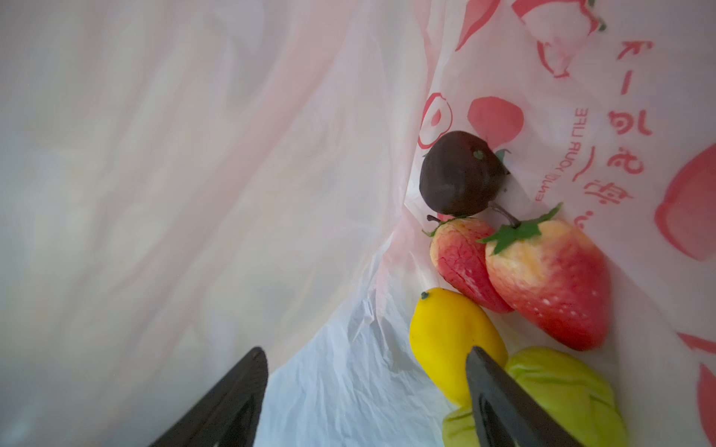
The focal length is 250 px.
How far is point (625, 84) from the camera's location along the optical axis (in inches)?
4.82

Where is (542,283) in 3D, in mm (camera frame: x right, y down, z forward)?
(88, 31, 126)

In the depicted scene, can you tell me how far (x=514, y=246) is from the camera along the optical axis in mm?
137

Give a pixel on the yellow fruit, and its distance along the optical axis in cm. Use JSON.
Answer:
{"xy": [451, 332], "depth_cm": 17.4}

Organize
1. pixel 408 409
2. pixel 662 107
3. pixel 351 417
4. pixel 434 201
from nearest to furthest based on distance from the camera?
pixel 662 107 → pixel 434 201 → pixel 408 409 → pixel 351 417

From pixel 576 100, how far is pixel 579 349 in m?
0.13

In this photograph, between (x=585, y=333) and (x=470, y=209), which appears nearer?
(x=585, y=333)

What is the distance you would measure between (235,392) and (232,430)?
1.5cm

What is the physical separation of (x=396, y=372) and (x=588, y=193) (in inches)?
8.22

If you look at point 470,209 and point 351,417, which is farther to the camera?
point 351,417

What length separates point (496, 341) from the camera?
0.557 feet

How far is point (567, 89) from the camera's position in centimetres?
14.7

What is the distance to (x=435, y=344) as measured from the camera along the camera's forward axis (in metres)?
0.18

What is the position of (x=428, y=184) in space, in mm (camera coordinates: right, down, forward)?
(49, -24, 195)

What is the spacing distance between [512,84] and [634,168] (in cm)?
9.3

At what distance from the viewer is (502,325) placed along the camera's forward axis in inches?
7.23

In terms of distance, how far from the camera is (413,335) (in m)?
0.19

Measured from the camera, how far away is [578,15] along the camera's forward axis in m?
0.14
